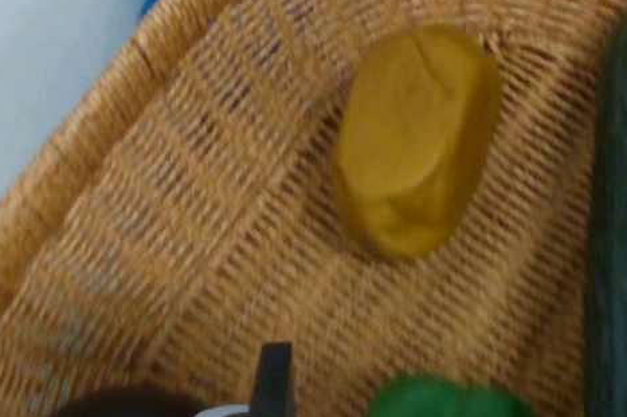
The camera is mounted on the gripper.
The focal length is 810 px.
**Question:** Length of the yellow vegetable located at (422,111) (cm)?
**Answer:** Along its longest axis, the yellow vegetable located at (422,111) measures 8.6cm.

